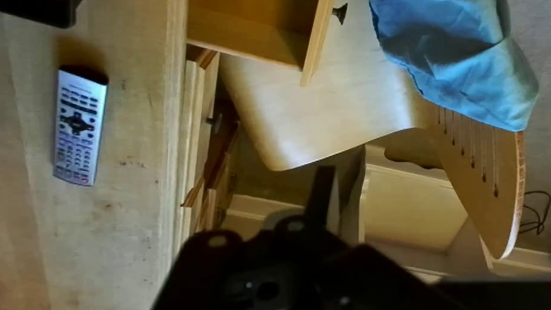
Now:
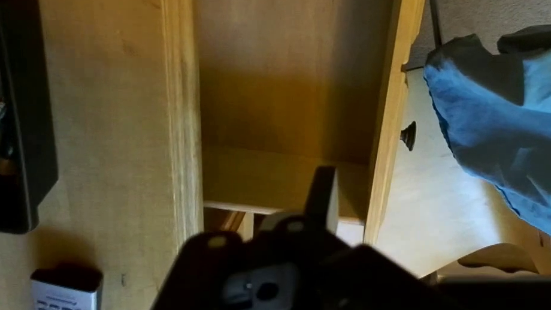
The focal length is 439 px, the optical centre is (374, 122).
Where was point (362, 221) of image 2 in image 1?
[300, 68]
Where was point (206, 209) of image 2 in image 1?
[187, 42]
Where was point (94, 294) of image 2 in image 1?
[105, 87]
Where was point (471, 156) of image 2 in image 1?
[390, 43]
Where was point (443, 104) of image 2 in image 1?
[376, 1]
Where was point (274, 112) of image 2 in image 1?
out of view
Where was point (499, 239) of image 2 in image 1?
[411, 124]
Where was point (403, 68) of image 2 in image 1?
out of view
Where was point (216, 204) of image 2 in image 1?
[194, 42]
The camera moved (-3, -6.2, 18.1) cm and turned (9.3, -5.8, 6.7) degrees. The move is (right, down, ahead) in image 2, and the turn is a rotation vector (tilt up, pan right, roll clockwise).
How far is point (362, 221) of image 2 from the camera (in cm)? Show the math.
Same point in image 1: (300, 68)
Lens distortion: small
Without the rotation = (300, 68) rotated by (-9.3, 5.8, -6.7) degrees = (344, 146)
Parallax in y = 146 - 221 = -75 px
Pixels from centre = 146 - 122 = 24 px
Depth = (focal length * move down - pixels from centre * move ahead) / parallax = (439 * (-6.2) - 24 * 18.1) / (-75) = (-2721.8 - 434.4) / (-75) = -3156.2 / (-75) = 42.1 cm
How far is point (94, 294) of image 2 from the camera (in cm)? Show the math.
Same point in image 1: (105, 87)
Lens distortion: small
Without the rotation = (105, 87) rotated by (-9.3, 5.8, -6.7) degrees = (163, 186)
Parallax in y = 186 - 294 = -108 px
Pixels from centre = 186 - 122 = 64 px
Depth = (focal length * move down - pixels from centre * move ahead) / parallax = (439 * (-6.2) - 64 * 18.1) / (-108) = (-2721.8 - 1158.4) / (-108) = -3880.2 / (-108) = 35.9 cm
